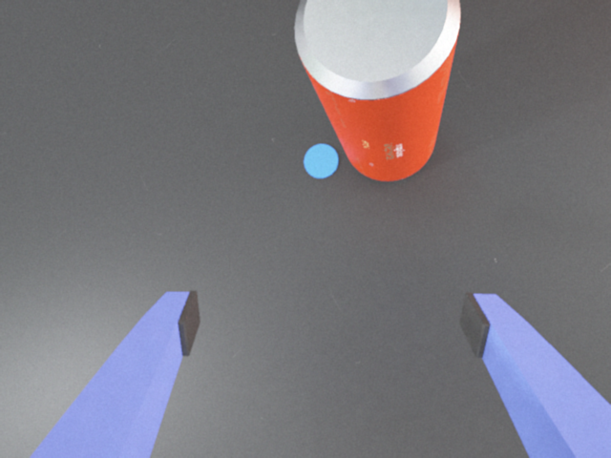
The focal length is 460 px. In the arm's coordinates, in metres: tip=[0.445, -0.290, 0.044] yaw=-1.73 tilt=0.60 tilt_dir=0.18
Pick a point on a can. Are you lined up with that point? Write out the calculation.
Can: pixel (380, 75)
Spot straight below the gripper: (362, 294)
Offset right in the image ~ 0.018 m
Offset up in the image ~ 0.072 m
Image right, in the arm's axes = (cos(yaw), sin(yaw)) = (cos(-1.73), sin(-1.73)) = (-0.159, -0.987)
Image up, in the arm's axes = (-sin(yaw), cos(yaw)) = (0.987, -0.159)
Move = offset right * image right + offset up * image up = 0.018 * (-0.159, -0.987) + 0.072 * (0.987, -0.159) = (0.068, -0.029) m
Goal = tip + move = (0.445, -0.290) + (0.068, -0.029) = (0.513, -0.319) m
Distance to move = sqrt(0.068**2 + (-0.029)**2) = 0.074 m
Lined up (within 0.02 m)? 0.074 >= 0.02, so no
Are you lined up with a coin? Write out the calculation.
Coin: pixel (321, 161)
Spot straight below the gripper: (362, 294)
Offset right in the image ~ -0.025 m
Offset up in the image ~ 0.080 m
Image right, in the arm's axes = (cos(yaw), sin(yaw)) = (cos(-1.73), sin(-1.73)) = (-0.159, -0.987)
Image up, in the arm's axes = (-sin(yaw), cos(yaw)) = (0.987, -0.159)
Move = offset right * image right + offset up * image up = -0.025 * (-0.159, -0.987) + 0.080 * (0.987, -0.159) = (0.083, 0.012) m
Goal = tip + move = (0.445, -0.290) + (0.083, 0.012) = (0.528, -0.278) m
Distance to move = sqrt(0.083**2 + 0.012**2) = 0.084 m
Lined up (within 0.02 m)? 0.084 >= 0.02, so no
